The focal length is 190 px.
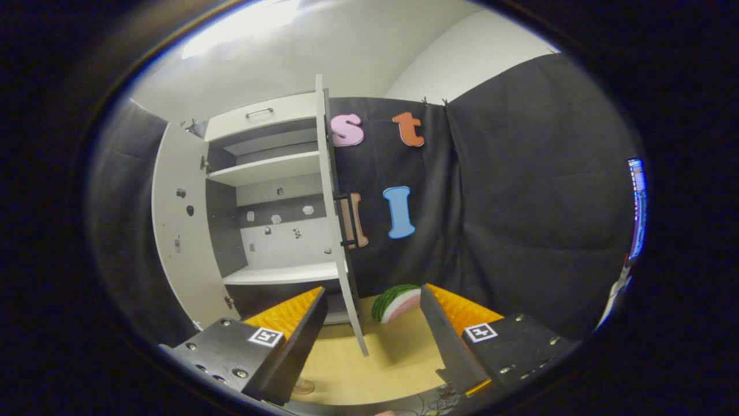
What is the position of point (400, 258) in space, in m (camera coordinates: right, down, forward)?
(0.176, 0.307, 1.052)

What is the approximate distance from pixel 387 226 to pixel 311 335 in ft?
3.110

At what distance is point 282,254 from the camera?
2.706 ft

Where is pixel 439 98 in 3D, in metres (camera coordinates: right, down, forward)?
(0.602, -1.128, 1.250)

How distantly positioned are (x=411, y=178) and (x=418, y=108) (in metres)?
0.624

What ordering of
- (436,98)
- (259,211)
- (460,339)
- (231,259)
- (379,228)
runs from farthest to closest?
1. (436,98)
2. (379,228)
3. (259,211)
4. (231,259)
5. (460,339)

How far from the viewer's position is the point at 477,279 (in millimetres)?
1005

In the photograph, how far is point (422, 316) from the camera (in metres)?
0.726

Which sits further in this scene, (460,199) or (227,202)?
(460,199)

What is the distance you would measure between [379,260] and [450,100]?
147.1 centimetres

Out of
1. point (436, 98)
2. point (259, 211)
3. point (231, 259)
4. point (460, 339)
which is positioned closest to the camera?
point (460, 339)

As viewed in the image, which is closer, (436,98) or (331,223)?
(331,223)

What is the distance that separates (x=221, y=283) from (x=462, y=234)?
1.347 m

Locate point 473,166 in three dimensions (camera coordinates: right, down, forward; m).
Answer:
(0.646, -0.326, 1.003)

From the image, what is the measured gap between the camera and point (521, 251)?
717mm

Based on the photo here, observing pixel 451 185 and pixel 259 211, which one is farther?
pixel 451 185

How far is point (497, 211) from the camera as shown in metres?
0.871

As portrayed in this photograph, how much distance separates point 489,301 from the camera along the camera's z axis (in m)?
0.874

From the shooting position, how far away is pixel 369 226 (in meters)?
1.011

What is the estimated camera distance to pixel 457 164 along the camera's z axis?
3.674 ft

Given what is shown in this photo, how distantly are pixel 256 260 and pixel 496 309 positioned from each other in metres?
1.428

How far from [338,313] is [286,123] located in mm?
875

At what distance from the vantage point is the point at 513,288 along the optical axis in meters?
0.727
